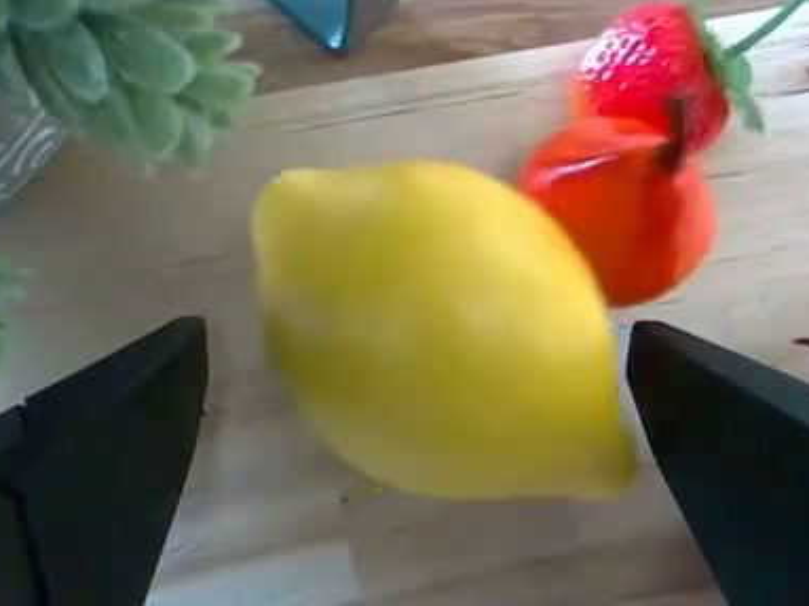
- In a top-to-bottom list of what's in the photo, would the strawberry at (655, 58) be placed ahead of the yellow lemon?
A. yes
B. no
- A. yes
- If you rotated this photo by 180 degrees, would the strawberry at (655, 58) be the higher of the two, compared with the yellow lemon?
A. no
B. yes
- A. no
- If a robot wrongly reported which side of the yellow lemon the strawberry at (655, 58) is on, what did it report, left or right?
A. left
B. right
- A. left
- To bring the strawberry at (655, 58) to the middle of the view, should the viewport pan right or left?
A. right
B. left
- A. right
